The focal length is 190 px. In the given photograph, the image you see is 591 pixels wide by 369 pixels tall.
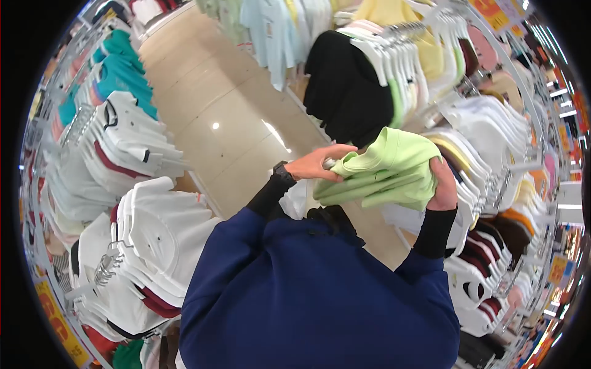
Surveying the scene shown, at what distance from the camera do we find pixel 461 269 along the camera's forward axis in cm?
60.0

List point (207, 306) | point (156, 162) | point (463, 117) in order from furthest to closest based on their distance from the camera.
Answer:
point (156, 162) → point (463, 117) → point (207, 306)

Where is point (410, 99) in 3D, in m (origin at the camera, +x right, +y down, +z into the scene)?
(0.328, -0.299, 0.495)

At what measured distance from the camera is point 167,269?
1.281 ft

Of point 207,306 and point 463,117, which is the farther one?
point 463,117

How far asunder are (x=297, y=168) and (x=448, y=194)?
0.957 feet

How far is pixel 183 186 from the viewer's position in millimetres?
1282

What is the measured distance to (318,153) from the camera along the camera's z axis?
407 mm

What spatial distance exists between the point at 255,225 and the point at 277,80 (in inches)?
35.45

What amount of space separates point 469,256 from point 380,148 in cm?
77.3

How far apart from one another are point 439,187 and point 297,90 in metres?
1.263

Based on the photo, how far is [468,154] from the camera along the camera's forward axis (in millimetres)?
487

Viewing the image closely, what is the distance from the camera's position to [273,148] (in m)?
1.616

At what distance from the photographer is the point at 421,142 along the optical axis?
207 mm

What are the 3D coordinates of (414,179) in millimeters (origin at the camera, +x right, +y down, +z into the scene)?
(137, -15, 220)

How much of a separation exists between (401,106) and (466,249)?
65.8 cm

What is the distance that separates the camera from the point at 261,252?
0.372 meters

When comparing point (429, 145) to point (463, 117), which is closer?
point (429, 145)

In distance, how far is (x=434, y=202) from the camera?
0.257m

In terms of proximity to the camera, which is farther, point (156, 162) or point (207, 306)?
point (156, 162)

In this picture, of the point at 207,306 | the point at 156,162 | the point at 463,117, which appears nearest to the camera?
the point at 207,306

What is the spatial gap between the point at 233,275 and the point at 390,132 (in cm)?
33.1

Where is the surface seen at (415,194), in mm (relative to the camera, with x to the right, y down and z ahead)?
(151, 5, 240)
